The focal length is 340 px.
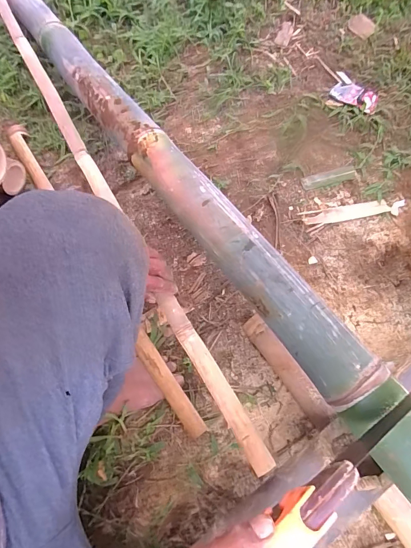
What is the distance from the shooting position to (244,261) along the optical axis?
1.577 ft

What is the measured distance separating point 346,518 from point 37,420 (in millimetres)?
372

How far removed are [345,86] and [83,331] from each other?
103.9cm

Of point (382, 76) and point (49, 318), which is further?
point (382, 76)

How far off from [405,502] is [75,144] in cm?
80.6

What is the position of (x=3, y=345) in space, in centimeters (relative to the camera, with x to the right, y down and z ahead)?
(-14.8, 5.3, 25.1)

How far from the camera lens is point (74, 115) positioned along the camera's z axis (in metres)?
0.890

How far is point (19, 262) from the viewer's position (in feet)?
0.775

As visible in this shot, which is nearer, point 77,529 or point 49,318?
point 49,318

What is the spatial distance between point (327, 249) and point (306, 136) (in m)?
0.330

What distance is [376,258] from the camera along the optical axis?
0.743 m

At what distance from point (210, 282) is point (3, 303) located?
480mm

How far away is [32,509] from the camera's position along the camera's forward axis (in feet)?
0.957

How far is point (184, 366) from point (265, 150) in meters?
0.571

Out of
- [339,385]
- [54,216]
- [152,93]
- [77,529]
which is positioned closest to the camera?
[54,216]

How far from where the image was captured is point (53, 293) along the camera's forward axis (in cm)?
24.2

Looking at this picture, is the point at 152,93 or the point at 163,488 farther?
the point at 152,93

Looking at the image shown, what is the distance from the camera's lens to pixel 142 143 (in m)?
0.613

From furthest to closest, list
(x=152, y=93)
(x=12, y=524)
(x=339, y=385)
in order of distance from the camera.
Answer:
1. (x=152, y=93)
2. (x=339, y=385)
3. (x=12, y=524)

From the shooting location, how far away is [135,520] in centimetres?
51.1

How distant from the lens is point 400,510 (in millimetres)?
479

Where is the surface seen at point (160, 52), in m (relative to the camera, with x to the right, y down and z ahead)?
(-0.135, -0.665, 1.029)

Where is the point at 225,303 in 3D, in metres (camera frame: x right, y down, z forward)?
(0.039, 0.059, 0.675)
